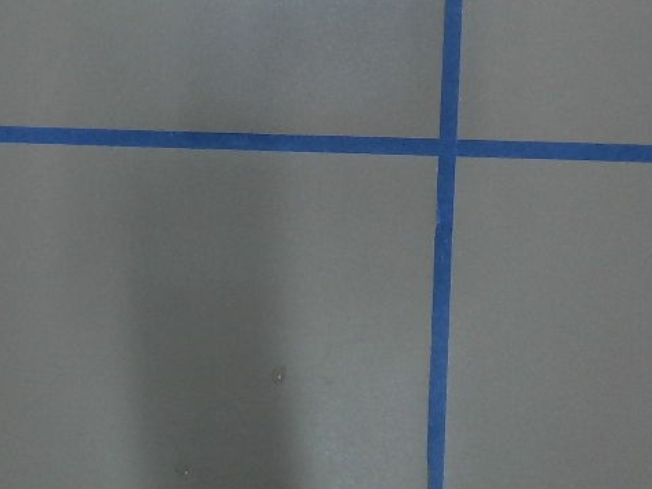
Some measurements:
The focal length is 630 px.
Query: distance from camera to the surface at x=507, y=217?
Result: 14.5 in
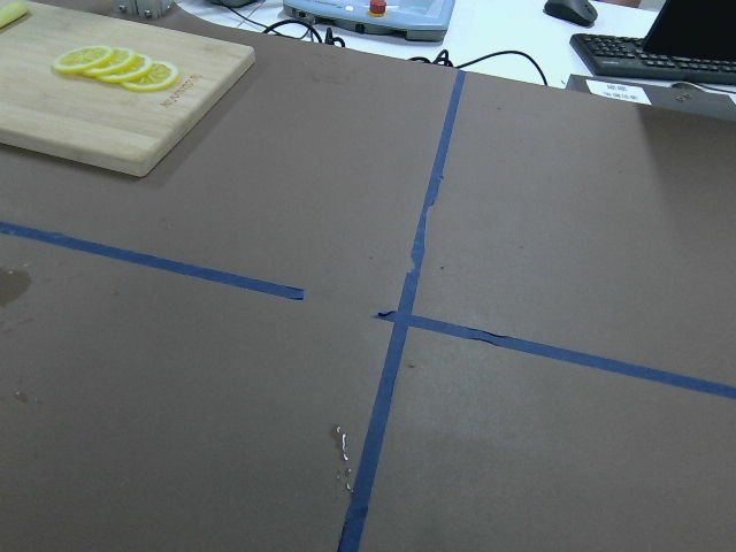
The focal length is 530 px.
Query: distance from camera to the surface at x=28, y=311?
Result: 13.5 in
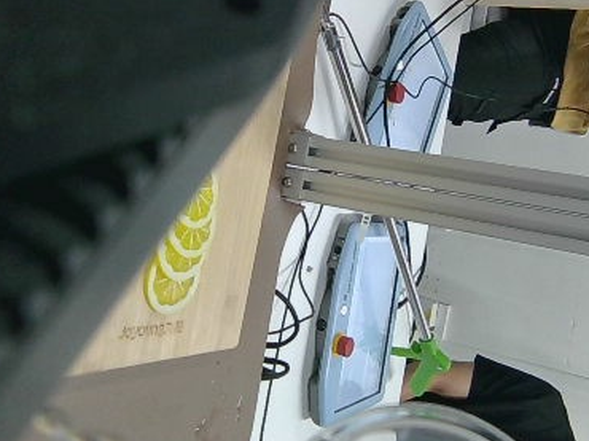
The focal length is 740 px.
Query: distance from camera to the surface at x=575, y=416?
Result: 94.3 in
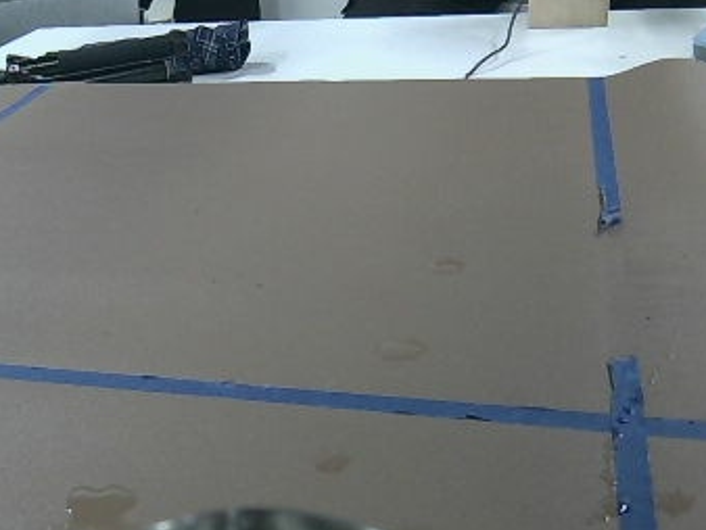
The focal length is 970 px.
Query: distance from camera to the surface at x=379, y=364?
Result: 14.0 in
